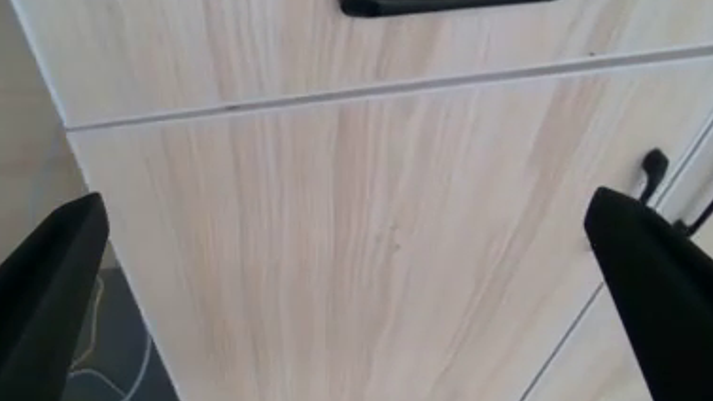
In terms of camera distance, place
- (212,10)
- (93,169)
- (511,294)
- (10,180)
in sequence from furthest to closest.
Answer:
(10,180) > (511,294) > (93,169) > (212,10)

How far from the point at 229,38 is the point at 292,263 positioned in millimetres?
227

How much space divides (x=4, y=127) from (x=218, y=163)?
655 mm

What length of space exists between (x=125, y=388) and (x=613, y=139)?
0.93 meters

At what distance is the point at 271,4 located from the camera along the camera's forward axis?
1.110 ft

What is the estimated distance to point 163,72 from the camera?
35.3cm

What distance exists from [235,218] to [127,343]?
2.549ft

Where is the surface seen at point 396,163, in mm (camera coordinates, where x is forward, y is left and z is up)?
(459, -28, 26)

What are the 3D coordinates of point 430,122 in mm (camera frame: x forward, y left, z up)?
(436, -50, 54)

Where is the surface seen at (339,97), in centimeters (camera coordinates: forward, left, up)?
(40.9, 1.2, 6.7)

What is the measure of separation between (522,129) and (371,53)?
0.459ft

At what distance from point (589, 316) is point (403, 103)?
0.43 m

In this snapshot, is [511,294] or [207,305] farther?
[511,294]

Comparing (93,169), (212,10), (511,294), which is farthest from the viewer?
(511,294)

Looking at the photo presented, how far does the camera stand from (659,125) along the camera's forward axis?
49.5cm

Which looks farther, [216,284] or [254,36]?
[216,284]

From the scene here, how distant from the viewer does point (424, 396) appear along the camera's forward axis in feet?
2.71

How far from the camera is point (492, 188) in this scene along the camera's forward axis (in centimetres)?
50.6

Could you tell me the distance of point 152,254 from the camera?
46.8 cm

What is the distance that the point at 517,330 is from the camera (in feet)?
2.41

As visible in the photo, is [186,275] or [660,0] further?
[186,275]

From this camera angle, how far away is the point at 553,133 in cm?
47.3

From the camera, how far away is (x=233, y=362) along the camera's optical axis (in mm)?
622
